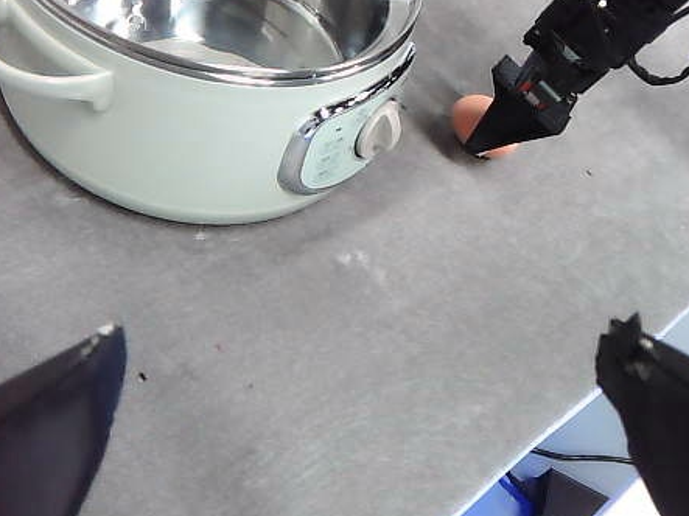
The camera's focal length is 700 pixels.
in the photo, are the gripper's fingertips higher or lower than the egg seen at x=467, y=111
lower
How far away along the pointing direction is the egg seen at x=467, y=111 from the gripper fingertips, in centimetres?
42.6 centimetres
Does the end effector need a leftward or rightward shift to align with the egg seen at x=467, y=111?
right
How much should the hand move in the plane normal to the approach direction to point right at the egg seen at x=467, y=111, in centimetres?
right by 7.9 centimetres; down by 5.3 centimetres
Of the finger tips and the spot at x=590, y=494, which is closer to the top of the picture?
the finger tips
